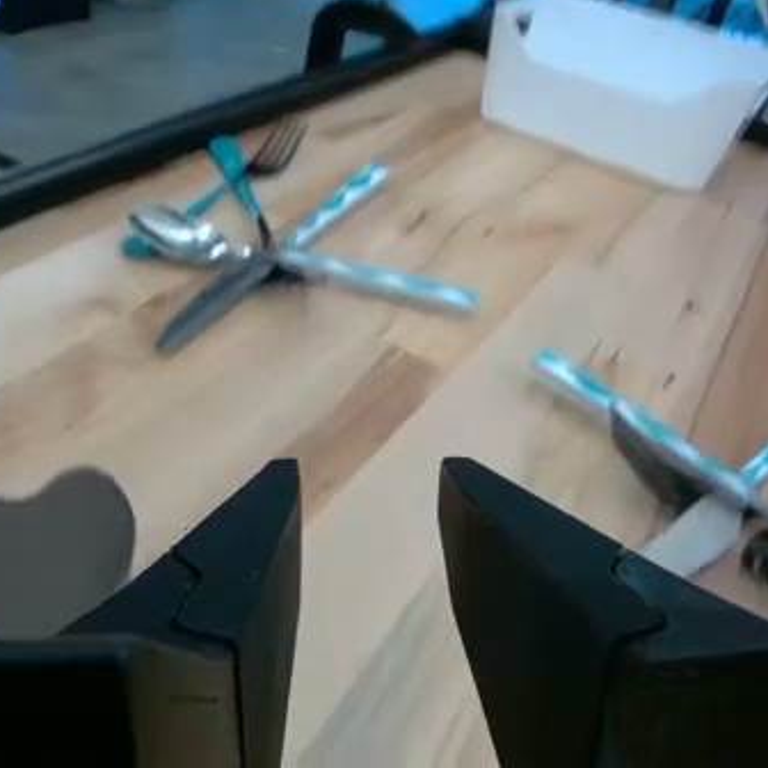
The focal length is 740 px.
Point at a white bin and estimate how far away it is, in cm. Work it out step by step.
Position in the image: (579, 81)
Edge pixels: (489, 47), (744, 122)
Span in pixels = √((744 − 489)² + (122 − 47)²) = 266 px
Real span ≈ 18.4 cm
Depth = focal length × real span / span in pixels = 740 × 18.4 / 266 = 51.2 cm
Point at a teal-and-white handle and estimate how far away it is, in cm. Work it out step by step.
Position in the image: (417, 289)
Edge pixels: (278, 258), (476, 303)
Span in pixels = √((476 − 278)² + (303 − 258)²) = 203 px
Real span ≈ 10.2 cm
Depth = focal length × real span / span in pixels = 740 × 10.2 / 203 = 37.2 cm
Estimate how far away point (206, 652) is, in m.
0.056
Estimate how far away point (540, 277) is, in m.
0.409
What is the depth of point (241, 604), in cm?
6.4
